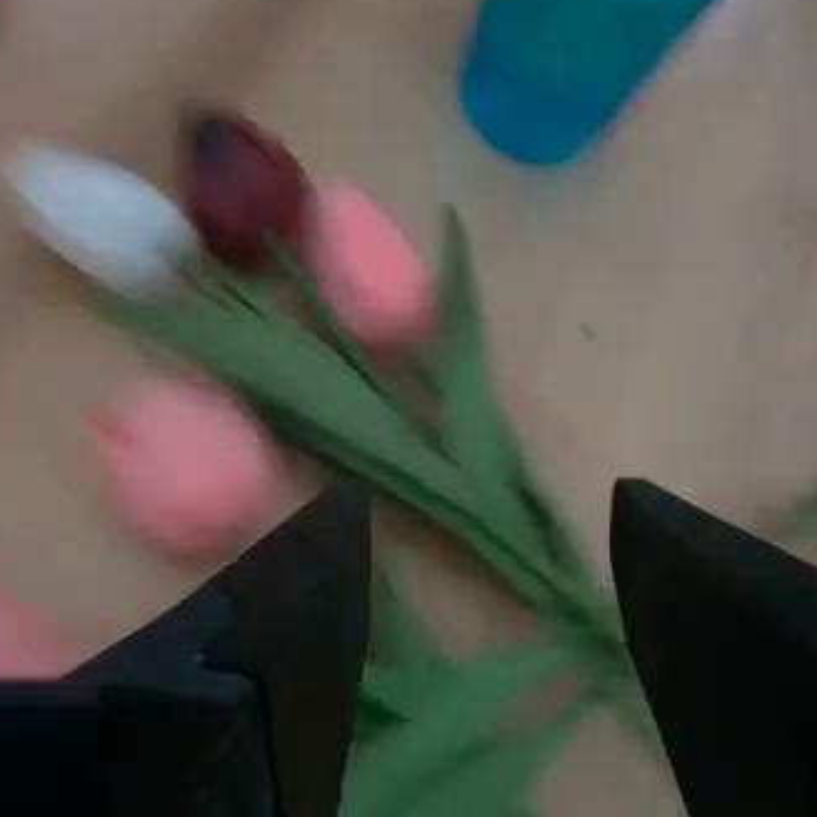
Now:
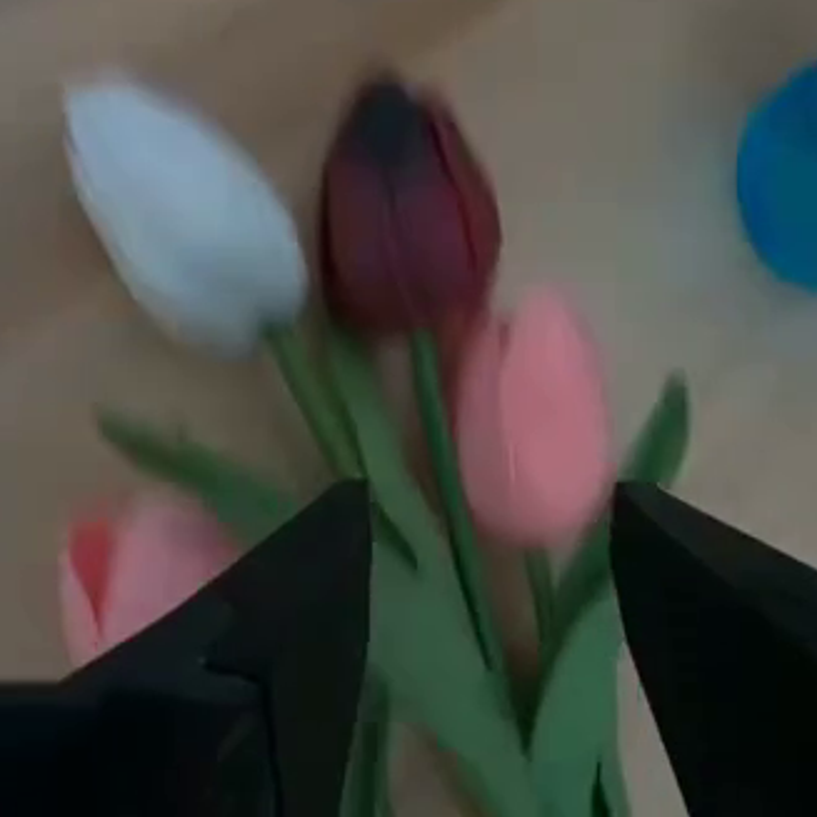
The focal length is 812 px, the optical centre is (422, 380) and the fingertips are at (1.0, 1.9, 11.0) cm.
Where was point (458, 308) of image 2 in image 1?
[296, 224]
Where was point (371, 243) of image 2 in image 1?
[228, 204]
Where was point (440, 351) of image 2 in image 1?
[293, 251]
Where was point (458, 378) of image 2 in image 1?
[310, 261]
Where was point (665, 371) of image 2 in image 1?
[439, 203]
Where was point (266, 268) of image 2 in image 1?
[166, 234]
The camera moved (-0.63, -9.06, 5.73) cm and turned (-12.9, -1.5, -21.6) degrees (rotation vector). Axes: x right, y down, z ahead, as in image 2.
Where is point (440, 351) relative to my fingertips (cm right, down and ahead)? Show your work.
Match in image 1: (293, 251)
Lens distortion: small
Without the rotation = (293, 251) rotated by (12.9, 1.5, 21.6) degrees = (402, 20)
Disparity in y = 20 − 351 = -331 px
Pixels from centre = 20 − 380 = -360 px
Depth = (focal length × move down − pixels from centre × move ahead) ÷ disparity = (812 × (-9.06) − (-360) × 5.73) ÷ (-331) = (-7356.72 − (-2062.8)) ÷ (-331) = -5293.92 ÷ (-331) = 16.0 cm
Right of the camera = (x − centre x) × depth ÷ focal length = (440 − 422) × 16.0 ÷ 812 = 0.4 cm
Down from the camera = (y − centre y) × depth ÷ focal length = (351 − 380) × 16.0 ÷ 812 = -0.6 cm
From the fingertips = (right, down, depth) − fingertips = (0.4, -0.6, 16.0) − (1.0, 1.9, 11.0) = (-0.6, -2.5, 5.0) cm
Between the fingers? no
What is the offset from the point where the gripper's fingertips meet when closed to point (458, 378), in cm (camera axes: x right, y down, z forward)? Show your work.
Match in image 1: (310, 261)
Lens distortion: small
Without the rotation = (310, 261) rotated by (12.9, 1.5, 21.6) degrees = (415, 37)
Disparity in y = 37 − 378 = -341 px
Pixels from centre = 37 − 380 = -343 px
Depth = (focal length × move down − pixels from centre × move ahead) ÷ disparity = (812 × (-9.06) − (-343) × 5.73) ÷ (-341) = (-7356.72 − (-1965.39)) ÷ (-341) = -5391.33 ÷ (-341) = 15.8 cm
Right of the camera = (x − centre x) × depth ÷ focal length = (458 − 422) × 15.8 ÷ 812 = 0.7 cm
Down from the camera = (y − centre y) × depth ÷ focal length = (378 − 380) × 15.8 ÷ 812 = 0.0 cm
From the fingertips = (right, down, depth) − fingertips = (0.7, 0.0, 15.8) − (1.0, 1.9, 11.0) = (-0.3, -1.9, 4.8) cm
Between the fingers? no
